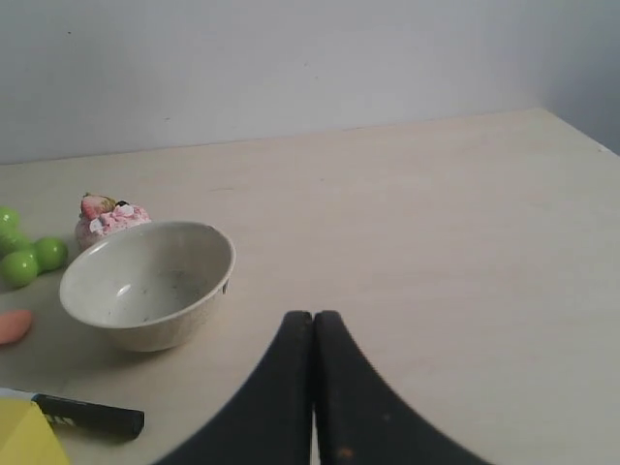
Which has the larger distance to the camera, point (526, 362) or point (88, 131)? point (88, 131)
Hey, which is nearer the camera, point (375, 144) or point (213, 386)? point (213, 386)
Is the distance from the camera to point (428, 340) smaller than the distance from the camera to point (353, 122)? yes
From where this photo was taken, how far away is point (254, 335), in cm? No need to be exact. Don't use digits. thirty-six centimetres
